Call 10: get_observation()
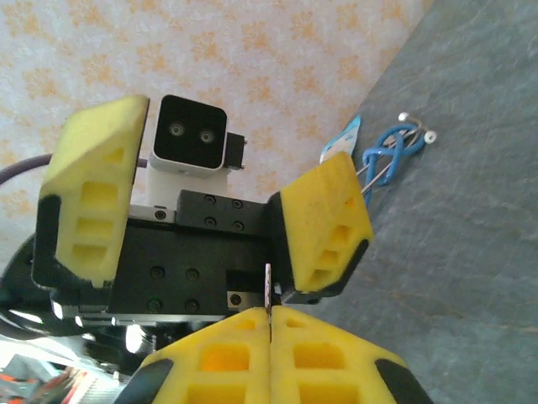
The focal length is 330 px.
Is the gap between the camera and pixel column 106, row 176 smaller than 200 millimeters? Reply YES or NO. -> YES
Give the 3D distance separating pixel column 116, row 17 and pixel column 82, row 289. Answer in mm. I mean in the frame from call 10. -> 575 millimeters
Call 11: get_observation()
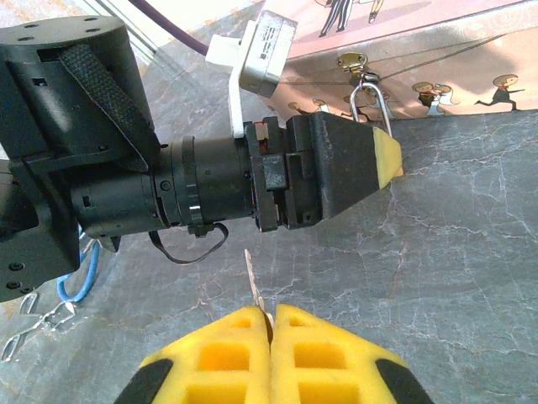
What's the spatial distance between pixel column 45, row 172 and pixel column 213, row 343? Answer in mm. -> 138 millimeters
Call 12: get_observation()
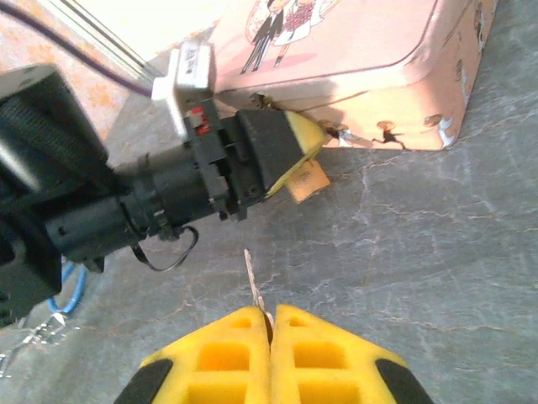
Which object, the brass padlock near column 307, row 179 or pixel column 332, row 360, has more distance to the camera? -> the brass padlock near column 307, row 179
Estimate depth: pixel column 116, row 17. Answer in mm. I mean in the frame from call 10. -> 543 millimeters
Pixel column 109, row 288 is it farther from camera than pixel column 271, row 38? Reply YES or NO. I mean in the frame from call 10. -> NO
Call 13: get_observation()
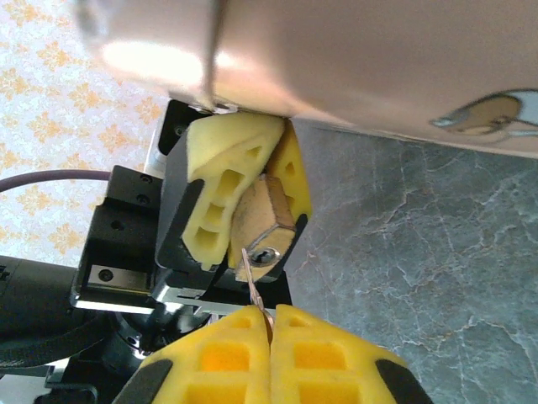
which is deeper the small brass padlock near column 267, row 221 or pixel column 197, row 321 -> pixel column 197, row 321
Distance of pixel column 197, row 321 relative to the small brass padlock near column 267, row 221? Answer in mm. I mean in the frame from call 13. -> 98 millimeters
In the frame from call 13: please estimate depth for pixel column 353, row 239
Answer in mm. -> 189 millimeters
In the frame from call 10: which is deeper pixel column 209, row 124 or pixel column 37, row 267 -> pixel column 209, row 124
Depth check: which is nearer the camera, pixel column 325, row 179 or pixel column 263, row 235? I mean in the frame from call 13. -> pixel column 263, row 235
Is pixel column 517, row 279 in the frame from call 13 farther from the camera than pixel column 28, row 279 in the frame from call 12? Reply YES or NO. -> NO
